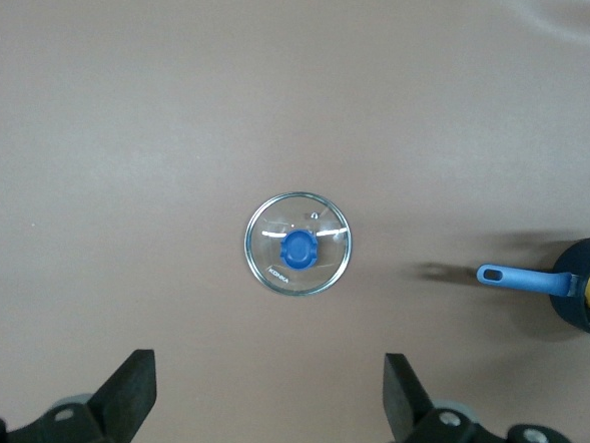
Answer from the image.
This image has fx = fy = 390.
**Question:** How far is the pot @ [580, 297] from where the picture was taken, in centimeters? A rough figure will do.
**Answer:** About 57 cm.

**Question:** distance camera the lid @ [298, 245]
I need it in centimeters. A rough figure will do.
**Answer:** About 58 cm.

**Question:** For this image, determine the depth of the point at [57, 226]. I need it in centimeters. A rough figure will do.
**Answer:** About 62 cm.

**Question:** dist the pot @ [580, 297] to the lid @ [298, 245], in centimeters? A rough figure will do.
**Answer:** About 43 cm.

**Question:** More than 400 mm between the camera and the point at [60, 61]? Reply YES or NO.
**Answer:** YES.

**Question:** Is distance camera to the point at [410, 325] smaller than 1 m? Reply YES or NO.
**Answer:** YES.

